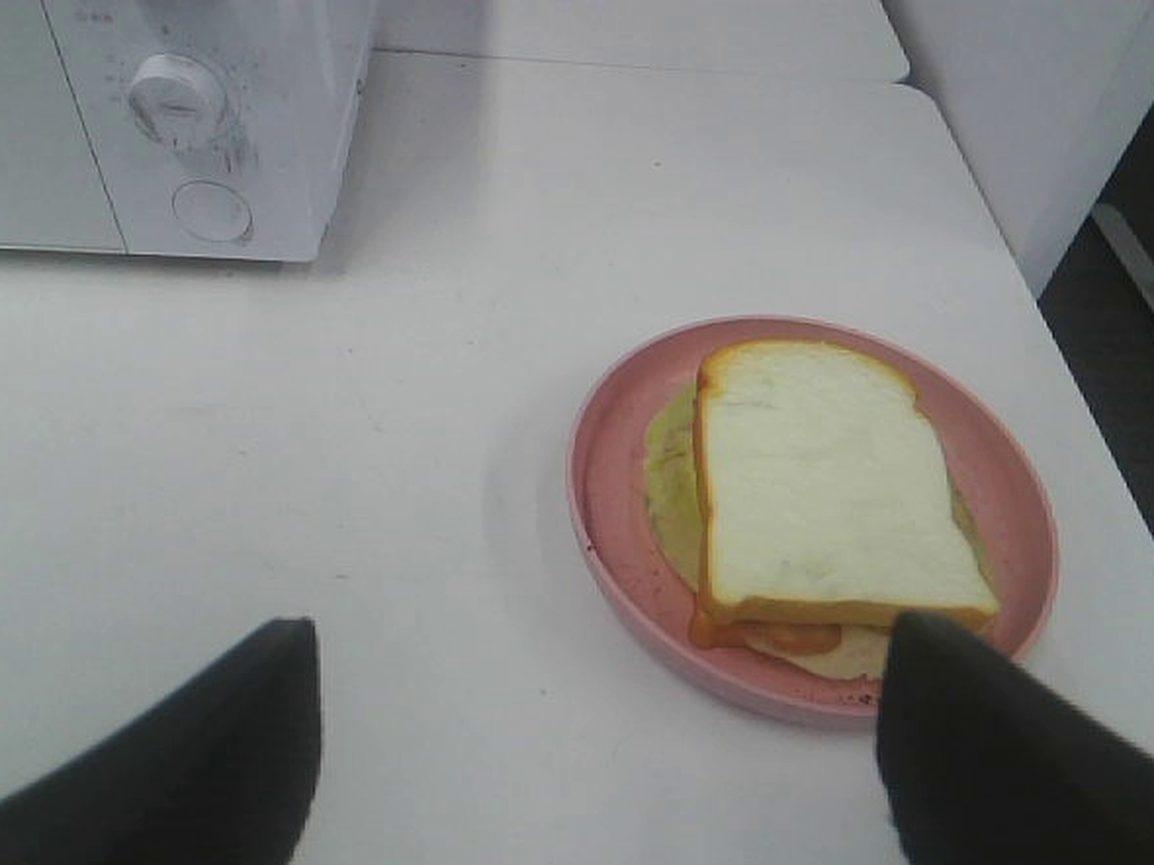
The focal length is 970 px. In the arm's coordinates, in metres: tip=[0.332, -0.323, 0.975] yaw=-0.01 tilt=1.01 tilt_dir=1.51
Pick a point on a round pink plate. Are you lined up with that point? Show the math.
Round pink plate: pixel (613, 456)
Where the gripper would land if lowered vertically: below the image
Error right in the image: about 0.034 m
Error up in the image: about 0.209 m
Image right, in the arm's axes = (cos(yaw), sin(yaw)) = (cos(-0.01), sin(-0.01)) = (1.000, -0.010)
Image up, in the arm's axes = (-sin(yaw), cos(yaw)) = (0.010, 1.000)
Move = error right * image right + error up * image up = 0.034 * (1.000, -0.010) + 0.209 * (0.010, 1.000) = (0.036, 0.209) m
Goal = tip + move = (0.332, -0.323) + (0.036, 0.209) = (0.368, -0.114) m
Length of the move = sqrt(0.036^2 + 0.209^2) = 0.212 m
Lined up (within 0.02 m)? 0.212 >= 0.02, so no
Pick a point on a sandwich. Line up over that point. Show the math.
Sandwich: pixel (822, 488)
Where the gripper would land if lowered vertically: below the image
Error right in the image: about 0.112 m
Error up in the image: about 0.169 m
Image right, in the arm's axes = (cos(yaw), sin(yaw)) = (cos(-0.01), sin(-0.01)) = (1.000, -0.010)
Image up, in the arm's axes = (-sin(yaw), cos(yaw)) = (0.010, 1.000)
Move = error right * image right + error up * image up = 0.112 * (1.000, -0.010) + 0.169 * (0.010, 1.000) = (0.114, 0.168) m
Goal = tip + move = (0.332, -0.323) + (0.114, 0.168) = (0.446, -0.155) m
Length of the move = sqrt(0.114^2 + 0.168^2) = 0.203 m
Lined up before the move (within 0.02 m)? 0.203 >= 0.02, so no
